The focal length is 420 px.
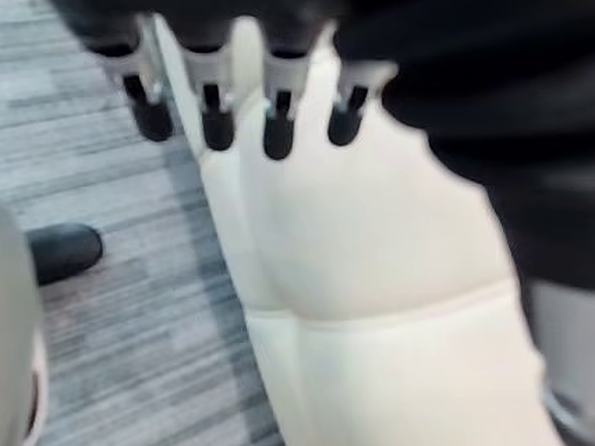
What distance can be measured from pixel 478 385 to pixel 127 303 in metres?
0.424

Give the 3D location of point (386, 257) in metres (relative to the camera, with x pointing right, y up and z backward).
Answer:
(0.056, -0.021, -0.268)

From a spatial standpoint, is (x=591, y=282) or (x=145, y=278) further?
(x=145, y=278)

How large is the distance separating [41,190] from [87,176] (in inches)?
2.21

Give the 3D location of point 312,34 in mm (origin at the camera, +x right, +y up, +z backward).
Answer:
(3, 38, -85)

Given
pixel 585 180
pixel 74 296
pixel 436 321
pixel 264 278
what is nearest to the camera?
pixel 585 180

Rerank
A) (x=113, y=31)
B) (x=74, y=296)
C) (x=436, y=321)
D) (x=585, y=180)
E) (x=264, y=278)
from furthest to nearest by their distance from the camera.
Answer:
(x=74, y=296)
(x=264, y=278)
(x=436, y=321)
(x=113, y=31)
(x=585, y=180)

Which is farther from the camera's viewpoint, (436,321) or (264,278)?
(264,278)

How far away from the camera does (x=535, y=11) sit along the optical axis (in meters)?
0.050

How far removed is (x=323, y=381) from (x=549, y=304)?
256 mm

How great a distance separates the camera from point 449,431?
0.263m

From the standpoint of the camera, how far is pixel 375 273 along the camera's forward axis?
0.885 feet

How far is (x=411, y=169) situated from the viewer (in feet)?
0.880

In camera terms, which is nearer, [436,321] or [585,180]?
[585,180]

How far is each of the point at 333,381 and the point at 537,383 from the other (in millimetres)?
127

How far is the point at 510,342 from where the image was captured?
270mm

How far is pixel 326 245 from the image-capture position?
280 millimetres

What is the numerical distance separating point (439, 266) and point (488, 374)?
7.1 centimetres

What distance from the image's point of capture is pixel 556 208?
6.5cm

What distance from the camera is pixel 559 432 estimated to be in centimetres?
11.7

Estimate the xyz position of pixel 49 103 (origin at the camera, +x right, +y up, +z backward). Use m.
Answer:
(-0.323, 0.155, -0.530)

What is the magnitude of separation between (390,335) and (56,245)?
41.0 centimetres

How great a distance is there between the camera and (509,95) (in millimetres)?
59
